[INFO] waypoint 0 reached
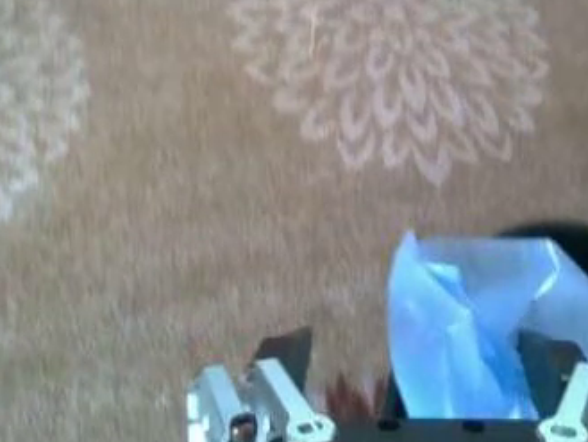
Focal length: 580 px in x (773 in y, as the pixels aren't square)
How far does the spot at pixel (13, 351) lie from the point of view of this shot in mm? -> approximately 544 millimeters
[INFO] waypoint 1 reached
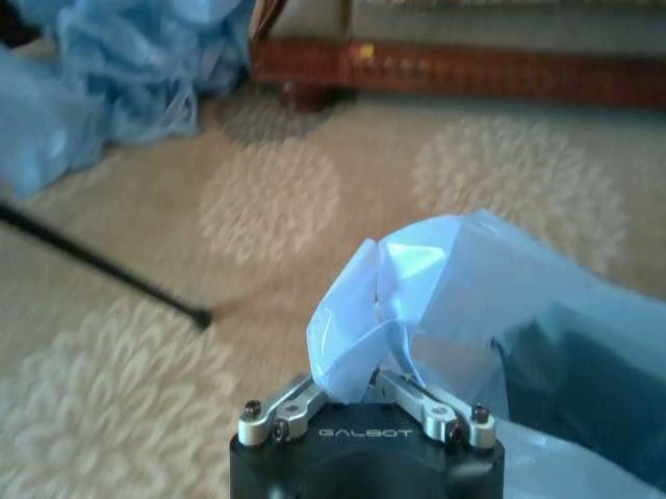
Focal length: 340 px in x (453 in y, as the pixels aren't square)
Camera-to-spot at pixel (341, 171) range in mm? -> approximately 825 millimeters
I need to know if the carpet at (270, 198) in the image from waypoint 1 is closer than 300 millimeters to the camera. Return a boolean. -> false
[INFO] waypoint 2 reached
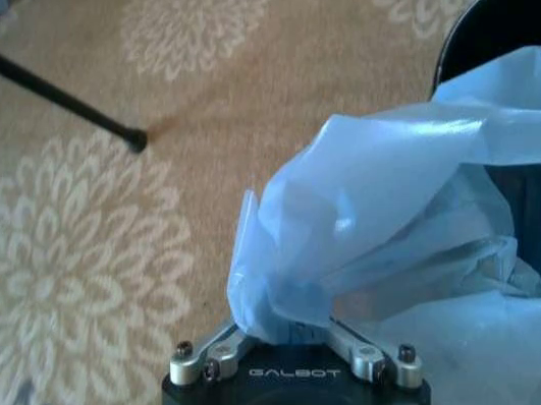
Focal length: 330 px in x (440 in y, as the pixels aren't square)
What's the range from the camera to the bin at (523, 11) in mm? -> approximately 233 millimeters
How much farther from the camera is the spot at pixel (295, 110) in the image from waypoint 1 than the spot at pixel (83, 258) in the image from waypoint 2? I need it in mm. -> 496 millimeters
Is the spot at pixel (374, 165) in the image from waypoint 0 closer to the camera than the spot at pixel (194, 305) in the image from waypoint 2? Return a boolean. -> false
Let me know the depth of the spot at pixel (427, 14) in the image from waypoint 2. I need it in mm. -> approximately 594 millimeters
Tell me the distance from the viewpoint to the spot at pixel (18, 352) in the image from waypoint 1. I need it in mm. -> approximately 589 millimeters
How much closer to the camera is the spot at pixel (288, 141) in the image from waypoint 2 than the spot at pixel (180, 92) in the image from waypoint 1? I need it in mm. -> 414 millimeters
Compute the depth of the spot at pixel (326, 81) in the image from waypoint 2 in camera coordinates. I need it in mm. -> approximately 565 millimeters
